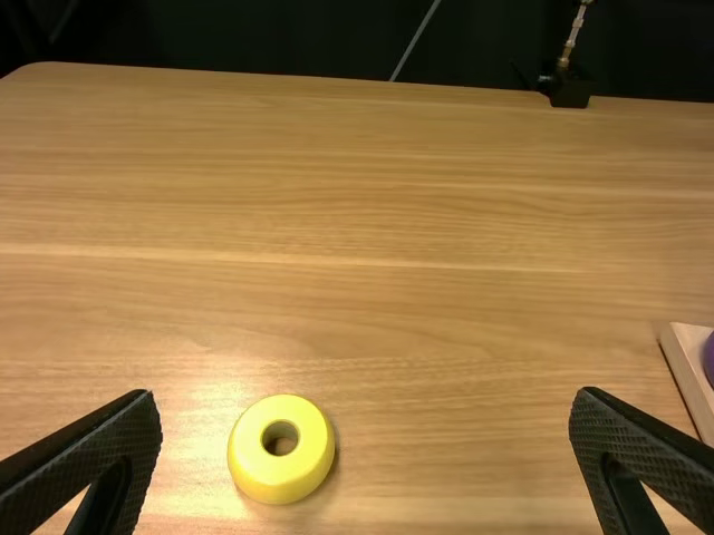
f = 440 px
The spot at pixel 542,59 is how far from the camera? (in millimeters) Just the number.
590
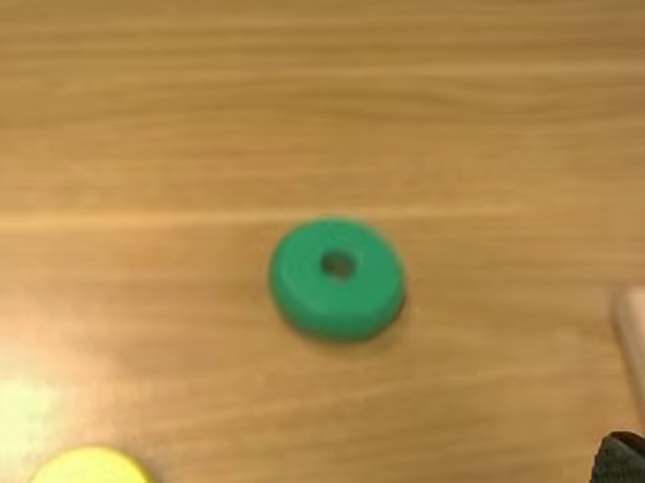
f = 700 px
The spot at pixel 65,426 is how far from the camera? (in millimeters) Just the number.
254
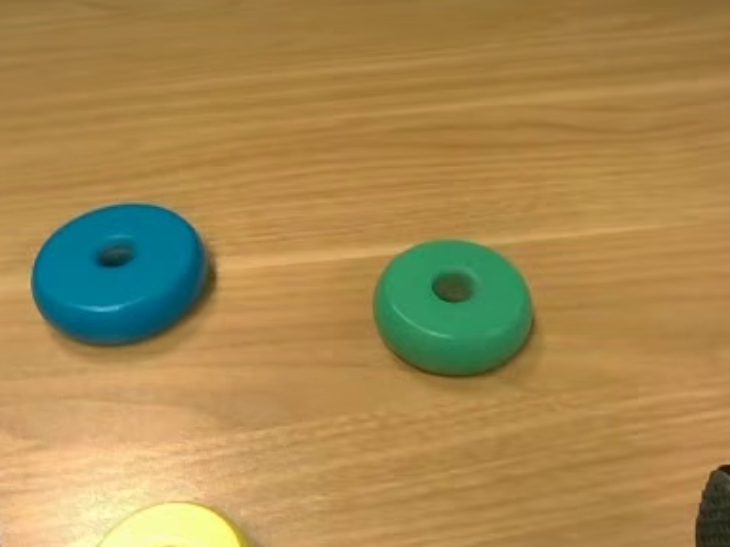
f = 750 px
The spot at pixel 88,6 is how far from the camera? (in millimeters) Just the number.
490
